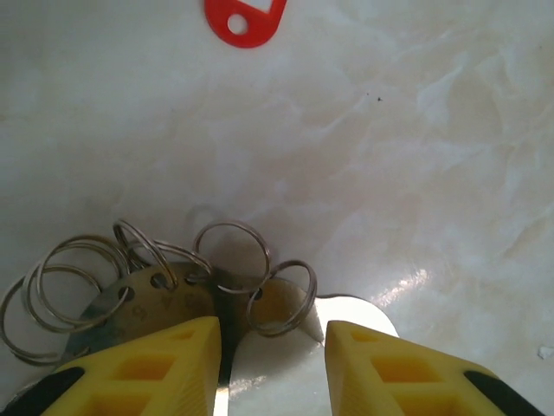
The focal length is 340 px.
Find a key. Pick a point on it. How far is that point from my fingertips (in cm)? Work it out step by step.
Where the fingertips would meet: pixel (274, 335), depth: about 9.4 cm
Key: pixel (247, 21), depth: about 9.8 cm
Ahead = object depth - fingertip depth = 9.8 - 9.4 = 0.4 cm
Right of the fingertips: about -0.8 cm
Down from the fingertips: about -8.9 cm
Straight-line distance = sqrt(ahead^2 + right^2 + down^2) = sqrt(0.4^2 + (-0.8)^2 + (-8.9)^2) = 8.9 cm
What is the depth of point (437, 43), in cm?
11.3
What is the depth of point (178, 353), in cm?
7.1
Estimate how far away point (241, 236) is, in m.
0.102
